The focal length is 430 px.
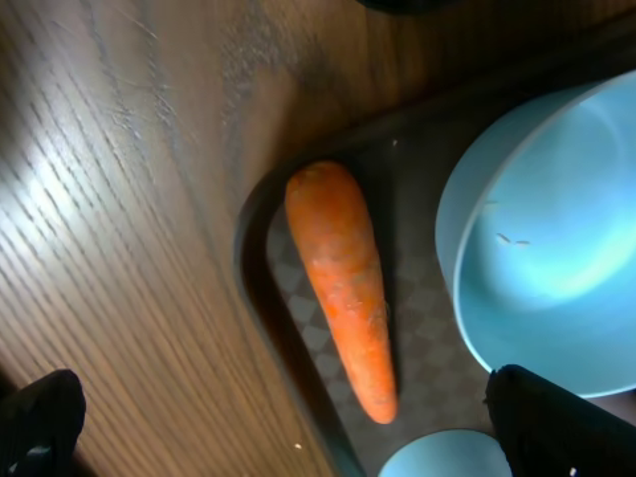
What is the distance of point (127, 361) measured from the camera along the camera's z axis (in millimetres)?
194

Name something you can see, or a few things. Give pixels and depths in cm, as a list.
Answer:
- orange carrot (343, 286): 17.0 cm
- white bowl (582, 227): 19.4 cm

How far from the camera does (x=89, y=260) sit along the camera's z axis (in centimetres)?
17.1

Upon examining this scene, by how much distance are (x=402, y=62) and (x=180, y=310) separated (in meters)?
0.135

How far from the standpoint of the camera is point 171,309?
18.6 centimetres

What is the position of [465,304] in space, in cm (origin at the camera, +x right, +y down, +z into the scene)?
(6.3, 2.8, 19.1)

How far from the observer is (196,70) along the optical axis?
0.491 ft

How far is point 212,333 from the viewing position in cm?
19.4

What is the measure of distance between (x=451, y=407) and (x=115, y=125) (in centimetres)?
21.1

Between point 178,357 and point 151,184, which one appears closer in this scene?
point 151,184

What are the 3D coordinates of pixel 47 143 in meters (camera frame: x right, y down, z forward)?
(-0.100, -0.035, 0.151)

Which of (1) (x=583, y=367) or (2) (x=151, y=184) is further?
(1) (x=583, y=367)

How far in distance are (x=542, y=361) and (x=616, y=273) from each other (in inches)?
2.15

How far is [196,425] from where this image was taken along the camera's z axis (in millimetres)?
215

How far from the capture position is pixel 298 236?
0.165 m

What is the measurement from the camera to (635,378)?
0.184m

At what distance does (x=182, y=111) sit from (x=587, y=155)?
0.161 metres

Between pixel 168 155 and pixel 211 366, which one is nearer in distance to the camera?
pixel 168 155
